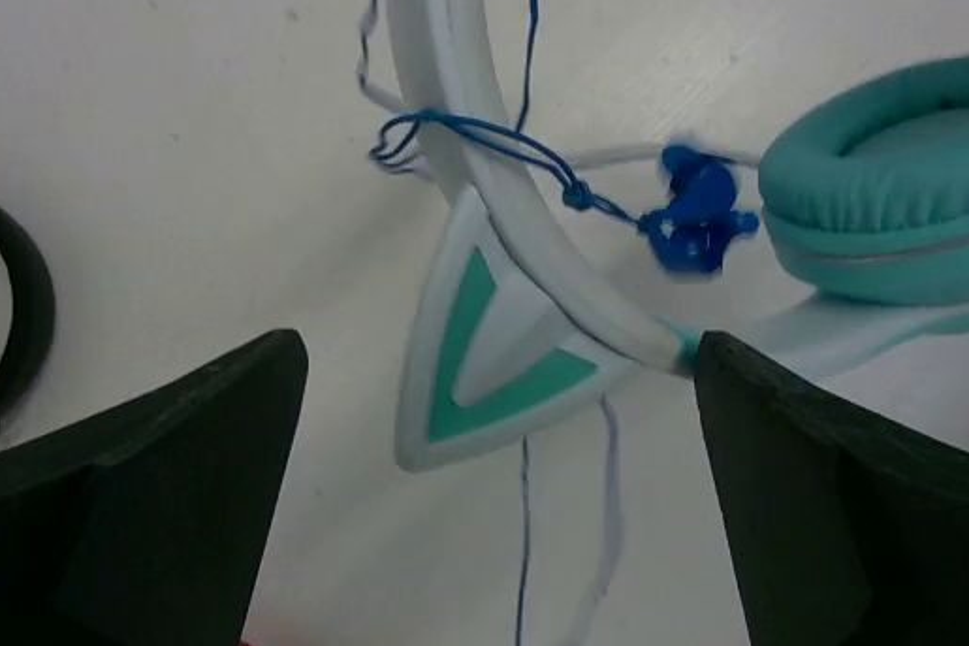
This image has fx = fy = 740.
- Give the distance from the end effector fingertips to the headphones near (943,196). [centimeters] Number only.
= 10.0
